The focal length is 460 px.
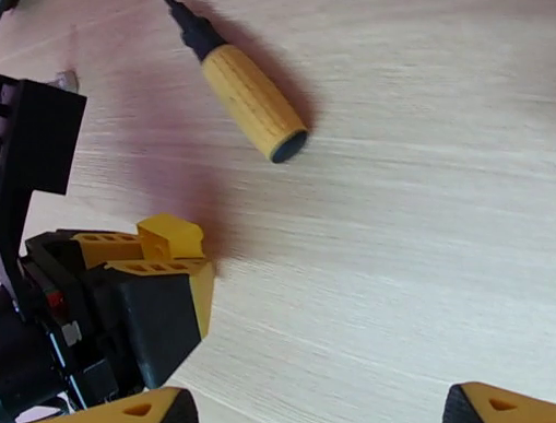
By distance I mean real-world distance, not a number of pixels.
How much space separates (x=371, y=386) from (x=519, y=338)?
0.08m

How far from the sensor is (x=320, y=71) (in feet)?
0.58

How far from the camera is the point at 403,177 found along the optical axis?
17.0 cm

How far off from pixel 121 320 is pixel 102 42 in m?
0.18

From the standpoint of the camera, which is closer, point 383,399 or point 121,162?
point 383,399

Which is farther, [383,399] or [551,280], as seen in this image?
[383,399]

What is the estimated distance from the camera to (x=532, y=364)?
6.24 inches

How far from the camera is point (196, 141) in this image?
235 mm

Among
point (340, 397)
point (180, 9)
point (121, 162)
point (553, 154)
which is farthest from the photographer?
point (121, 162)

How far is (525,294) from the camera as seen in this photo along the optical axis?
15.3 centimetres

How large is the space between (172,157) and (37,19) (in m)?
0.21

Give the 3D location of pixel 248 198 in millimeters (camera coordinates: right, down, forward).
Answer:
(-14, -6, 225)

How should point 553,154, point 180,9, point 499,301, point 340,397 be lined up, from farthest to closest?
point 340,397, point 180,9, point 499,301, point 553,154

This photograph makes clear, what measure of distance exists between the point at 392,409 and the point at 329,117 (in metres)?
0.15

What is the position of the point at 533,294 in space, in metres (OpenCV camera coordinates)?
(0.095, 0.033, 0.151)

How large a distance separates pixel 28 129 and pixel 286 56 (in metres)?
0.11

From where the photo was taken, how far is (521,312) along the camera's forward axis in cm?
15.6

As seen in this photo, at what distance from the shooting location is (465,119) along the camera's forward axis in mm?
148

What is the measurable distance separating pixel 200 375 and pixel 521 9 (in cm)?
29.7

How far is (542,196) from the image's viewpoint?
0.14 meters

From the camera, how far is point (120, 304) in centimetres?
18.2

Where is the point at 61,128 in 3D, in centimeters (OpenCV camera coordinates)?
(-8.6, -3.1, 16.5)

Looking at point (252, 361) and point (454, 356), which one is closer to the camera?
point (454, 356)
